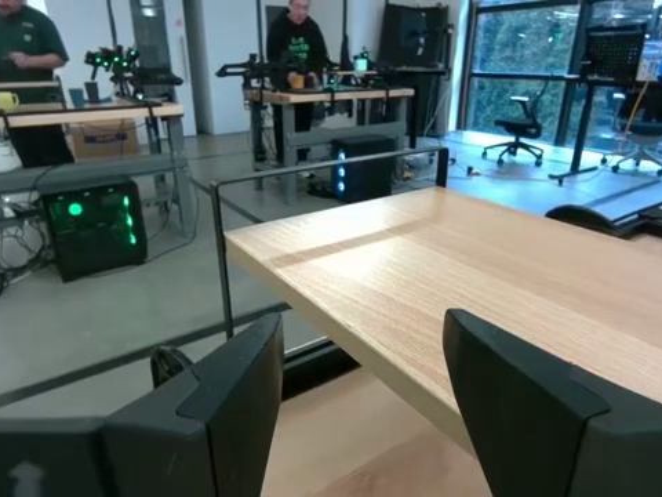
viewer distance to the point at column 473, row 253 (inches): 10.0
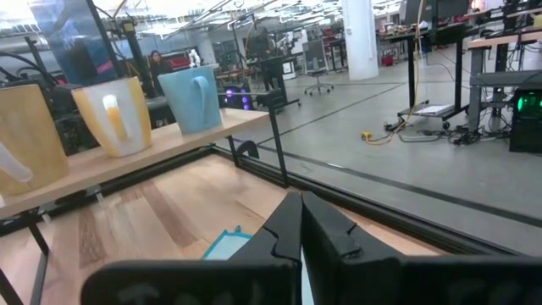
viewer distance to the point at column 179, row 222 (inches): 19.0
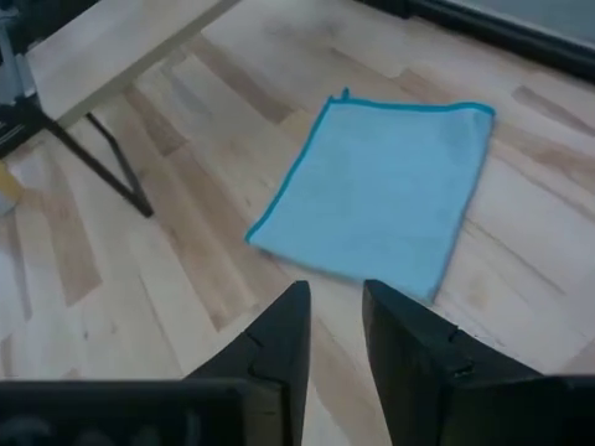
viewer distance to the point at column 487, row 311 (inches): 11.5
